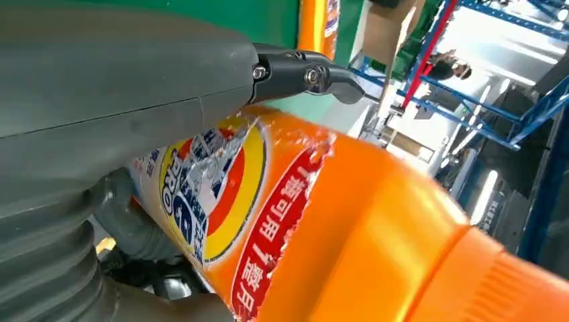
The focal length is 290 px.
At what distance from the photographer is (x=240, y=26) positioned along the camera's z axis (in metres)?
0.408

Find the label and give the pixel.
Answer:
(281, 214)
